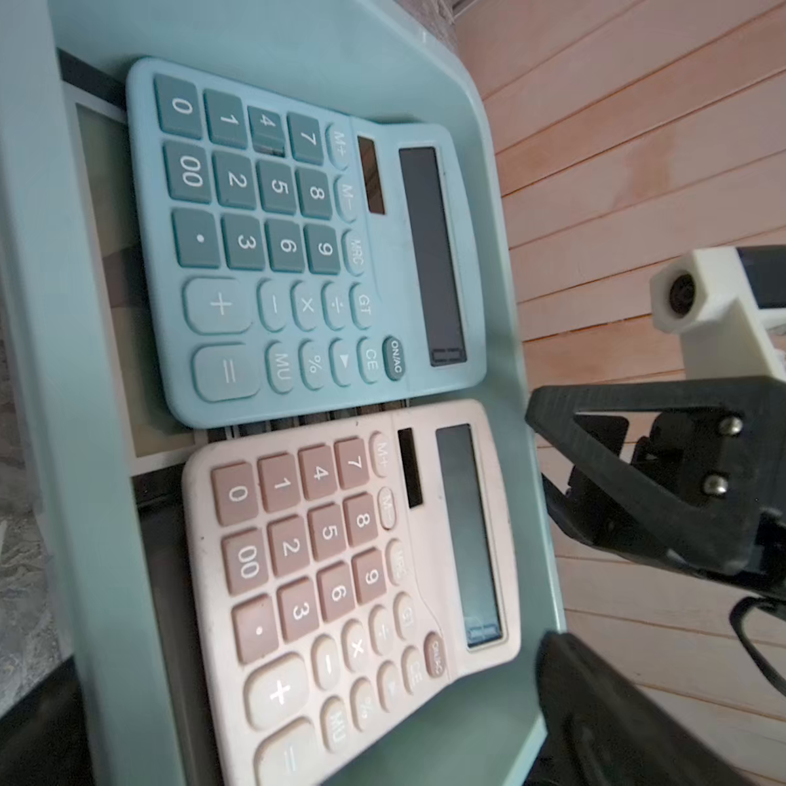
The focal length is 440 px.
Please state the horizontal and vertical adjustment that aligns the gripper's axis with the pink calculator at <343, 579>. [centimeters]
right by 0.5 cm, then down by 2.7 cm
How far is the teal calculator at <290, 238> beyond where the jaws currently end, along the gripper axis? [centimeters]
9.5 cm
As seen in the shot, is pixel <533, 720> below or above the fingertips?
below
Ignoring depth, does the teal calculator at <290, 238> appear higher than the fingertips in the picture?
yes
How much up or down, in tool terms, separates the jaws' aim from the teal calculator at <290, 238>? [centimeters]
up by 6.7 cm
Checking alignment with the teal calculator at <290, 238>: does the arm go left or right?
left
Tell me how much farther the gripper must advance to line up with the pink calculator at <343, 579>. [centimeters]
4.3 cm
